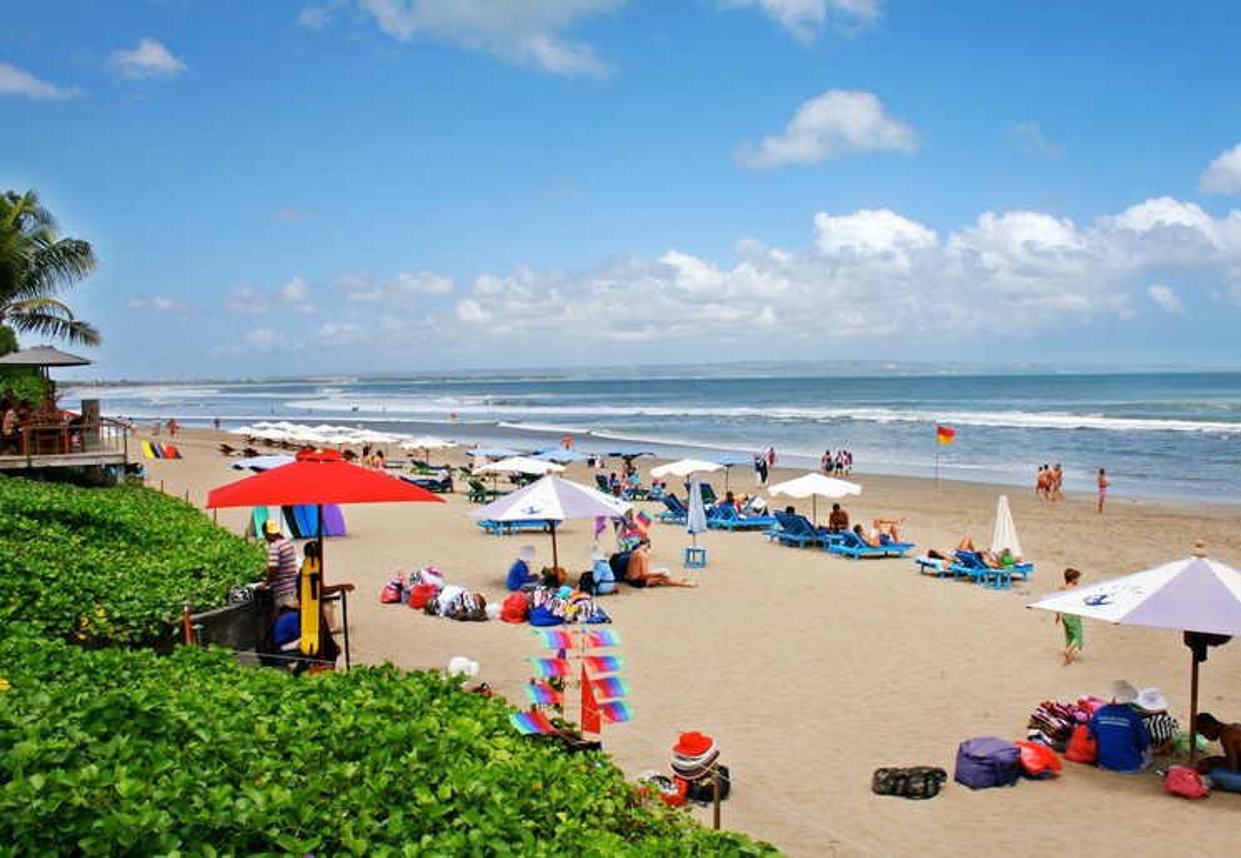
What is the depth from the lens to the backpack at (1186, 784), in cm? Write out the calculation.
Edges: (1163, 779), (1209, 789)
Real span across the view: about 35.4 cm
Apparent span = sqrt((1209 - 1163)^2 + (789 - 779)^2) = 47 px
Focal length: about 990 px
Distance from the camera = focal length * real span / apparent span = 990 * 35.4 / 47 = 745.7 cm
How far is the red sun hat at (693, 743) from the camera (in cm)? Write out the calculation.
Edges: (673, 745), (714, 745)
Real span across the view: about 29.3 cm
Apparent span = 714 - 673 = 41 px
Distance from the camera = focal length * real span / apparent span = 990 * 29.3 / 41 = 707.5 cm
